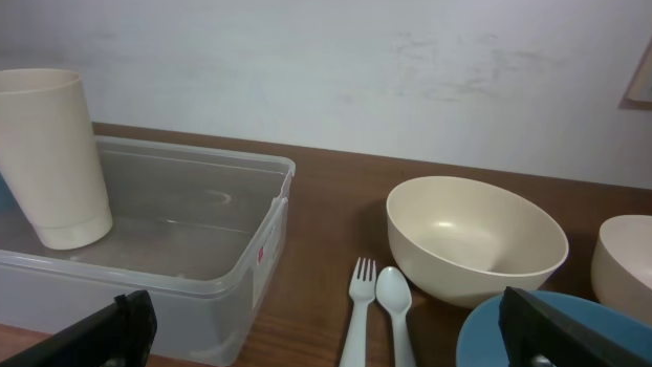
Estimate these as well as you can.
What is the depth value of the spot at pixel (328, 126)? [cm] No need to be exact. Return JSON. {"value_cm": 62}
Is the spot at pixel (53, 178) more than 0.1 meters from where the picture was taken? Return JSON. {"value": true}
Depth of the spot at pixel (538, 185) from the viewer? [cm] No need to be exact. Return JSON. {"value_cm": 56}
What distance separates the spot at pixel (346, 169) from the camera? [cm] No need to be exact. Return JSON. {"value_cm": 57}
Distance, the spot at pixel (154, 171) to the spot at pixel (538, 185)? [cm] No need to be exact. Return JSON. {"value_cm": 57}
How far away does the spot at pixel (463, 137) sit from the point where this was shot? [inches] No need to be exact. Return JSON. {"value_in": 23}
